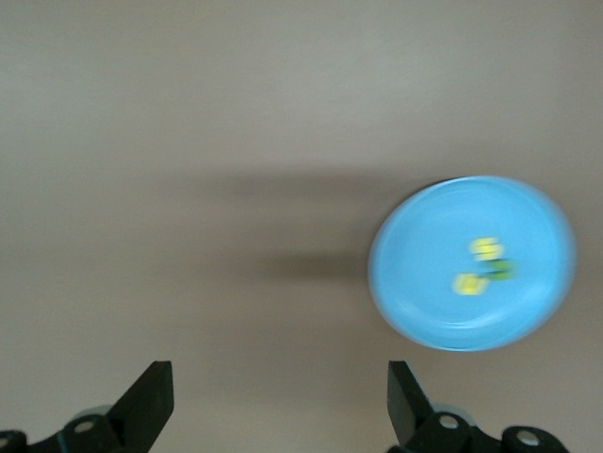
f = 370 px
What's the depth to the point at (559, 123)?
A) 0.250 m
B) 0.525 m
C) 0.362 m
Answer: C
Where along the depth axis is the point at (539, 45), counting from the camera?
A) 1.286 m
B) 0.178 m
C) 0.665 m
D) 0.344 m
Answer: D
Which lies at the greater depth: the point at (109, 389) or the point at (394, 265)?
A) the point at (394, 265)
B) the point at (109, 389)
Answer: B
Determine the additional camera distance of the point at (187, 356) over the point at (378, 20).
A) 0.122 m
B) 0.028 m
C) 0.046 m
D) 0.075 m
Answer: A
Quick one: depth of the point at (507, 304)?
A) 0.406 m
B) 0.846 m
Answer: A
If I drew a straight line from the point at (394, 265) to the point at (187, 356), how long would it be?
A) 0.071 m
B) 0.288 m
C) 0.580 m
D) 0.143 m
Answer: B
